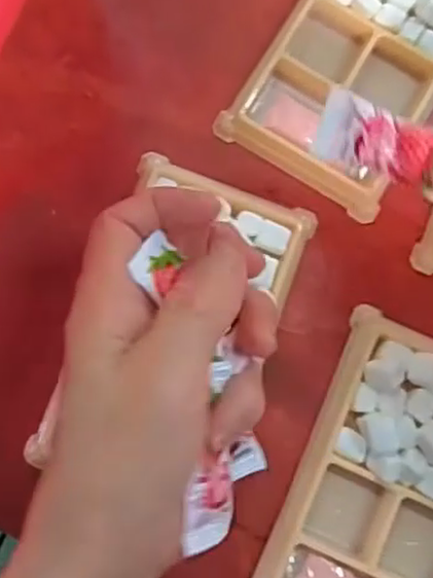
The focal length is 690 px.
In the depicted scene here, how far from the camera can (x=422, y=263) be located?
312 mm

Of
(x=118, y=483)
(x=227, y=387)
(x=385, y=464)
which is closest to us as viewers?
(x=118, y=483)

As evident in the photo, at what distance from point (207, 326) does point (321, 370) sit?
0.12 m

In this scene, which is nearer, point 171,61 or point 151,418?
point 151,418

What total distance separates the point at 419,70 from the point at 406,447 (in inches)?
6.46

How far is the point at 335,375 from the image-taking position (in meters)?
0.30

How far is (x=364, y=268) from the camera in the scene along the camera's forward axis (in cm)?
31.2

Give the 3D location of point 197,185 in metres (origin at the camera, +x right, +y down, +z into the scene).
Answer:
(-0.008, -0.045, 0.297)

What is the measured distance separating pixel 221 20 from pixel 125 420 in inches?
7.91

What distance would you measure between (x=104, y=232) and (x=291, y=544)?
15.0 centimetres

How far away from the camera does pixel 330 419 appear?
0.975 feet

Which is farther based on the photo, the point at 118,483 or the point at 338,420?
the point at 338,420

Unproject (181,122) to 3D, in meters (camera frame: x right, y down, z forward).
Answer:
(-0.016, -0.074, 0.305)

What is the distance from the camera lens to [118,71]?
30.5 cm

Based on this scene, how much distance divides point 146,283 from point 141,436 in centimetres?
5.5

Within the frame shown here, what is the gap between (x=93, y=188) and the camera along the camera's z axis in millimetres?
301

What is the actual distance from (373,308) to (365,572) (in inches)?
4.18

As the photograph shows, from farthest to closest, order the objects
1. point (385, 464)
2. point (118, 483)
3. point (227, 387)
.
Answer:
point (385, 464) > point (227, 387) > point (118, 483)

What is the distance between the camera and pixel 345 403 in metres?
0.30

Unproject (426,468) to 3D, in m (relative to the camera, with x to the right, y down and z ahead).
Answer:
(0.084, 0.072, 0.295)

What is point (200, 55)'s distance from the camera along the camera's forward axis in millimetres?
310

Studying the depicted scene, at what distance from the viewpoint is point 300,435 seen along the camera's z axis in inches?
11.97
